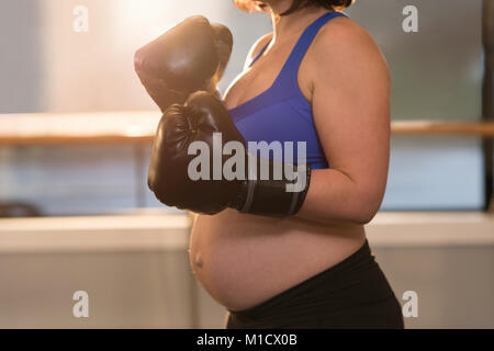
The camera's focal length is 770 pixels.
Q1. I'd like to know the width of the black boxing glove at (x=212, y=171).
A1. 15 centimeters.

Q2. What is the longest measurement of the black boxing glove at (x=212, y=171)?
A2. 26 centimeters.

Q3. Depth estimate for the black leggings, please.
A3. 132 centimeters.

Q4. the depth at the blue sports bra?
A4. 130 centimeters.

